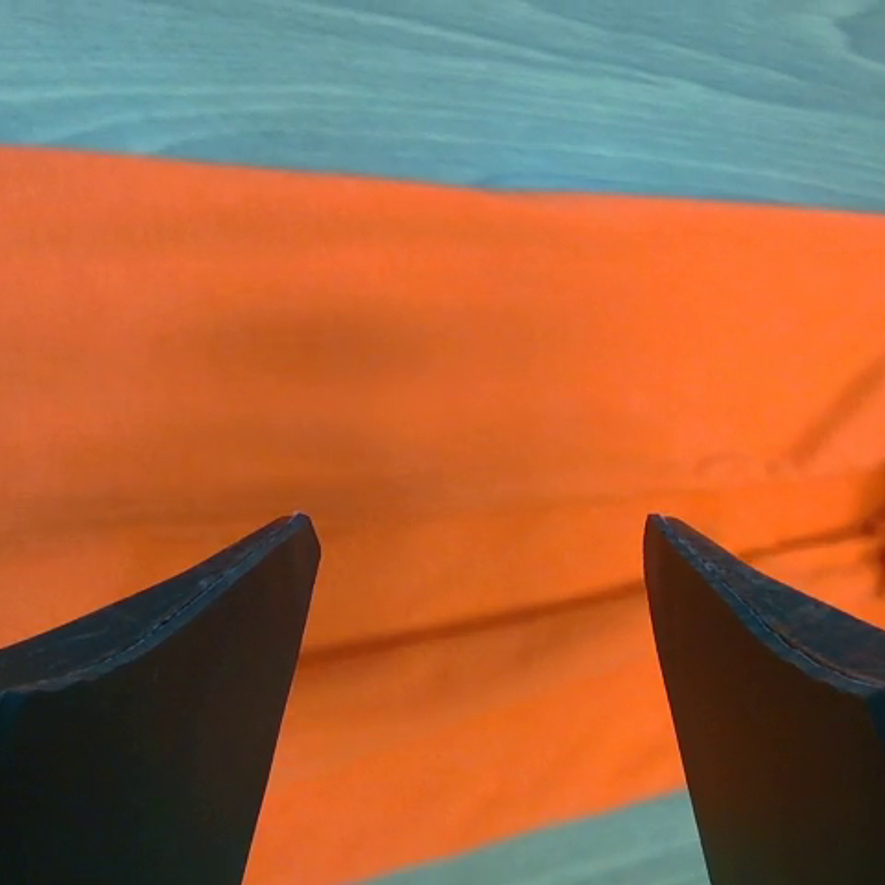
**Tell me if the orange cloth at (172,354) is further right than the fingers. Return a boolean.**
false

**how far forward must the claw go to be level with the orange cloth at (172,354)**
roughly 65 millimeters

